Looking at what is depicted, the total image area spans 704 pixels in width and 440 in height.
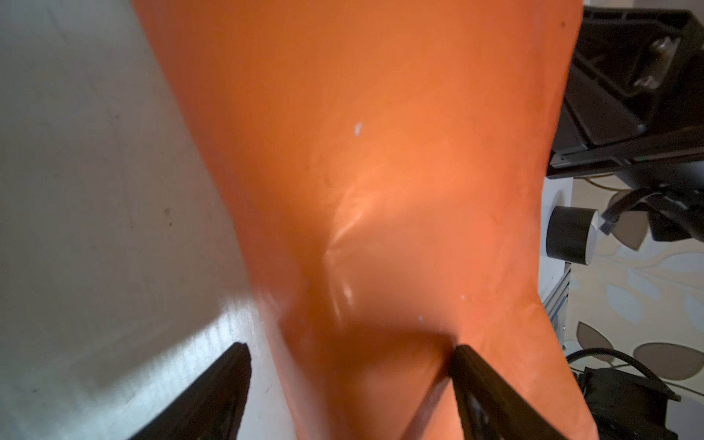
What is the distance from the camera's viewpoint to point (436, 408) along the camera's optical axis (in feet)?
0.31

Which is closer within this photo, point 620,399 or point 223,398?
point 223,398

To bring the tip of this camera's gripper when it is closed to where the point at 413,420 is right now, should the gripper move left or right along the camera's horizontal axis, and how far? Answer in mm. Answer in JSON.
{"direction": "right", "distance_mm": 23}

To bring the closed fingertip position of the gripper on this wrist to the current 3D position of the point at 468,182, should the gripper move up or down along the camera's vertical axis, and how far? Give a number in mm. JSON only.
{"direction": "up", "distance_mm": 61}

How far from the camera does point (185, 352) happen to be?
10.4 centimetres

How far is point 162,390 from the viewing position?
0.10 metres

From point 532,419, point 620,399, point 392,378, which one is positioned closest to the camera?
point 532,419

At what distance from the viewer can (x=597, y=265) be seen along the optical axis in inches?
20.86

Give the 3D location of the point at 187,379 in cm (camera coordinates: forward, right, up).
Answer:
(10.5, -7.1, -6.4)

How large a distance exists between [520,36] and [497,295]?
8.9cm

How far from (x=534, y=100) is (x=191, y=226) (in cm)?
13.5

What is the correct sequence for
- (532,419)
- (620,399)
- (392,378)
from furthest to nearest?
(620,399)
(392,378)
(532,419)

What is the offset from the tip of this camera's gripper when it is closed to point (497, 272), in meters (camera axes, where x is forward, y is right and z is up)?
(0.010, 0.063, 0.030)

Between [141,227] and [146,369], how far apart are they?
0.173 ft

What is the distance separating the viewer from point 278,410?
134 mm

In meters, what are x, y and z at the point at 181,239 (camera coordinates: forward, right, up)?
(0.098, -0.068, -0.007)

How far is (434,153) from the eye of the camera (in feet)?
0.21

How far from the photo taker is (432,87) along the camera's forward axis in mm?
59

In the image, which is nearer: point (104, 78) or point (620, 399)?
point (104, 78)

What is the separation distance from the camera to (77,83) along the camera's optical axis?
0.08 metres

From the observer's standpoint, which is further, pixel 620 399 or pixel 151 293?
pixel 620 399

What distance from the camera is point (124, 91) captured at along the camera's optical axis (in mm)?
83

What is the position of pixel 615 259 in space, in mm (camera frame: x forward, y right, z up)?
(506, 547, -77)

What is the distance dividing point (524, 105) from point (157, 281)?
0.15 meters

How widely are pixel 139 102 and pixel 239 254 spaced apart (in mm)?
64

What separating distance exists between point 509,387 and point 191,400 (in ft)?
0.29

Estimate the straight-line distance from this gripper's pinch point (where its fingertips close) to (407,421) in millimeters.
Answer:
27
